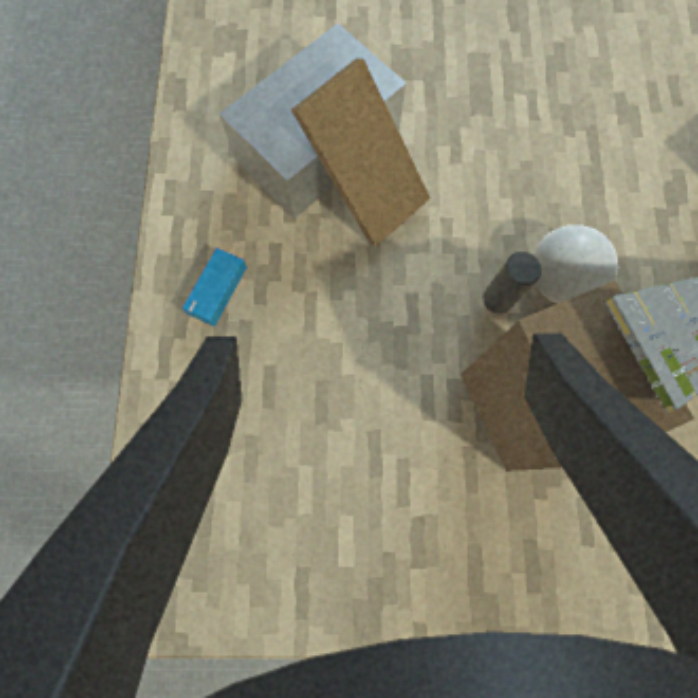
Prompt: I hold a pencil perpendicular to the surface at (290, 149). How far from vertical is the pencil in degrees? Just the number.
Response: 0

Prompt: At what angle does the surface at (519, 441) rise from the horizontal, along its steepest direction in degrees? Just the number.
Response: 90

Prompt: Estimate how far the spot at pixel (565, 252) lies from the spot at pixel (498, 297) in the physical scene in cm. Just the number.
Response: 5.2

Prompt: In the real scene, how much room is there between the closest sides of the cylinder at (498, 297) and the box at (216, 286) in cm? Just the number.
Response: 17.4

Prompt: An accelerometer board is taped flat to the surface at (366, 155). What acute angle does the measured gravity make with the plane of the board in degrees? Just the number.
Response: 41

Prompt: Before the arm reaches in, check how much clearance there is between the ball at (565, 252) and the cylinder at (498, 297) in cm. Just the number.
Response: 1.0

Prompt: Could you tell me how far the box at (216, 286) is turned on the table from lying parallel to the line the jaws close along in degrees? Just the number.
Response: 65

